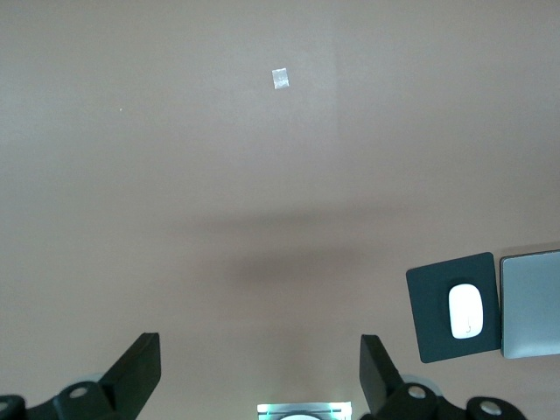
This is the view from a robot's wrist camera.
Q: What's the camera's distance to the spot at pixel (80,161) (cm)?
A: Looks like 60.4 cm.
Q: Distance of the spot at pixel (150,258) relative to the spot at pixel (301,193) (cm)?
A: Straight line: 31.2 cm.
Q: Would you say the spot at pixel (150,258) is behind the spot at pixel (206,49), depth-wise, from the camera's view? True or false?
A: True
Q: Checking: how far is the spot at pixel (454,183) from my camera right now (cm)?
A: Its depth is about 59.4 cm.
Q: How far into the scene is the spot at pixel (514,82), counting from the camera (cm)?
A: Looks like 55.4 cm.
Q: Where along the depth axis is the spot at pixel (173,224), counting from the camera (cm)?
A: It's about 62.5 cm away.
